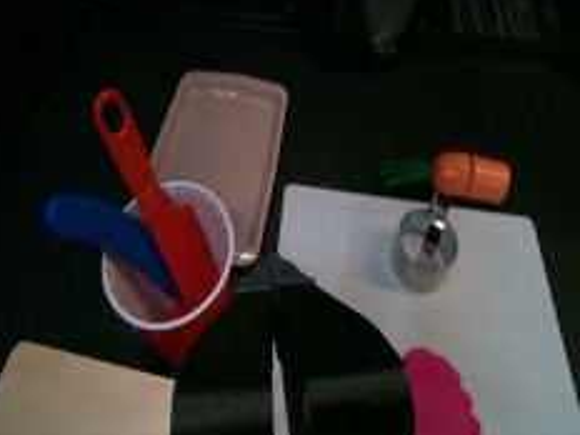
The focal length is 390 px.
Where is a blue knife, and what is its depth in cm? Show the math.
Position in the image: (103, 231)
Edge pixels: (48, 201), (161, 260)
Span in the image = √((161 - 48)² + (260 - 201)²) = 127 px
True span ≈ 9.0 cm
Depth = focal length · true span / span in the image = 390 · 9.0 / 127 = 27.6 cm
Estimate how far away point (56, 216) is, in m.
0.244
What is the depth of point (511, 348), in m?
0.348
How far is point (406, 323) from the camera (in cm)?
36.1
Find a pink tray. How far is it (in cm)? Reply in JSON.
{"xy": [221, 143], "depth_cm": 46.1}
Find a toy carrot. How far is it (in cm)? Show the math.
Position in the image: (468, 173)
Edge pixels: (386, 162), (507, 182)
Span in the image = √((507 - 386)² + (182 - 162)²) = 123 px
True span ≈ 12.1 cm
Depth = focal length · true span / span in the image = 390 · 12.1 / 123 = 38.4 cm
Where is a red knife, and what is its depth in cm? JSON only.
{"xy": [136, 156], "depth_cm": 28.0}
